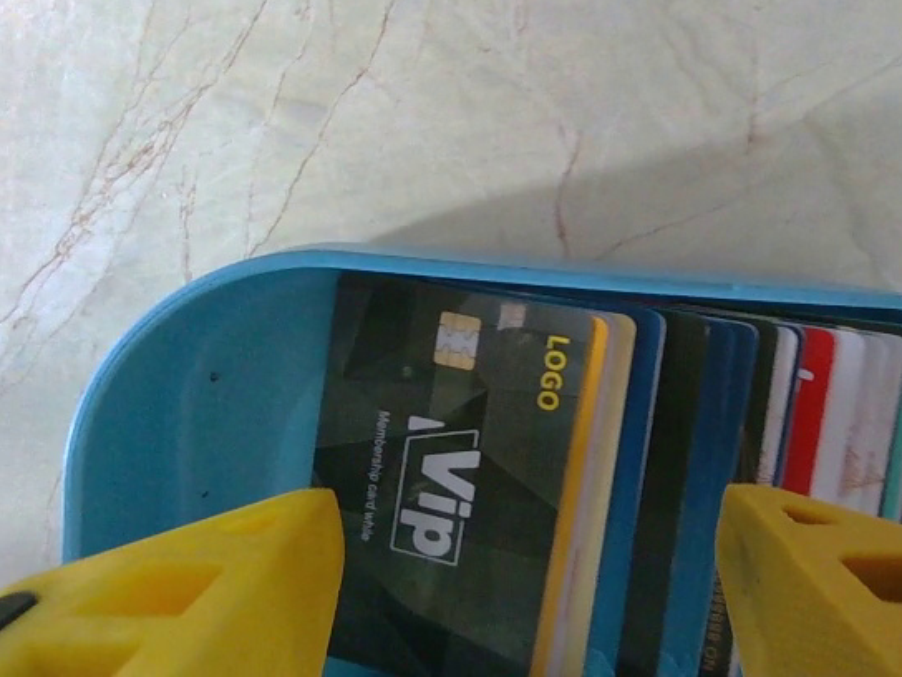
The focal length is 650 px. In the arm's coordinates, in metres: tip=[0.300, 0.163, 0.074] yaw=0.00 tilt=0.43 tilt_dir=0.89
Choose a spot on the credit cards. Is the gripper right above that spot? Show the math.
Credit cards: pixel (496, 462)
Where the gripper would land: (472, 428)
Offset right in the image ≈ 0.004 m
Offset up in the image ≈ -0.008 m
Image right, in the arm's axes = (cos(yaw), sin(yaw)) = (cos(0.00), sin(0.00)) = (1.000, 0.000)
Image up, in the arm's axes = (-sin(yaw), cos(yaw)) = (0.000, 1.000)
Move = offset right × image right + offset up × image up = 0.004 × (1.000, 0.000) + (-0.008) × (0.000, 1.000) = (0.004, -0.008) m
Target = tip + move = (0.300, 0.163) + (0.004, -0.008) = (0.304, 0.155) m
Length of the move = √(0.004² + (-0.008)²) = 0.009 m
Lined up (within 0.02 m)? 0.009 < 0.02, so yes
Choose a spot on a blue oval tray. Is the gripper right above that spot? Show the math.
Blue oval tray: pixel (181, 380)
Where the gripper would land: (472, 428)
Offset right in the image ≈ -0.056 m
Offset up in the image ≈ 0.011 m
Image right, in the arm's axes = (cos(yaw), sin(yaw)) = (cos(0.00), sin(0.00)) = (1.000, 0.000)
Image up, in the arm's axes = (-sin(yaw), cos(yaw)) = (0.000, 1.000)
Move = offset right × image right + offset up × image up = -0.056 × (1.000, 0.000) + 0.011 × (0.000, 1.000) = (-0.056, 0.011) m
Target = tip + move = (0.300, 0.163) + (-0.056, 0.011) = (0.244, 0.174) m
Length of the move = √((-0.056)² + 0.011²) = 0.057 m
Lined up (within 0.02 m)? 0.057 ≥ 0.02, so no
